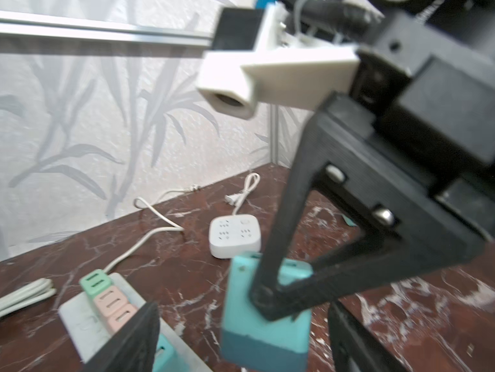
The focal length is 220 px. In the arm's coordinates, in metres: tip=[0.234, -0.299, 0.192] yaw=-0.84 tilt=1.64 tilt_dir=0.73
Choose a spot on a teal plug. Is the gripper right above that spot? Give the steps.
Teal plug: at (263, 346)
Going straight down, the gripper lands at: (244, 341)
Gap right in the image ≈ 0.009 m
Gap up in the image ≈ -0.001 m
Image right, in the arm's axes = (cos(yaw), sin(yaw)) = (cos(-0.84), sin(-0.84)) = (0.667, -0.745)
Image up, in the arm's axes = (-sin(yaw), cos(yaw)) = (0.745, 0.667)
Move = gap right × image right + gap up × image up = 0.009 × (0.667, -0.745) + (-0.001) × (0.745, 0.667) = (0.005, -0.007) m
Goal = tip + move = (0.234, -0.299) + (0.005, -0.007) = (0.239, -0.306) m
Length of the move = √(0.005² + (-0.007)²) = 0.009 m
Lined up (within 0.02 m)? 0.009 < 0.02, so yes
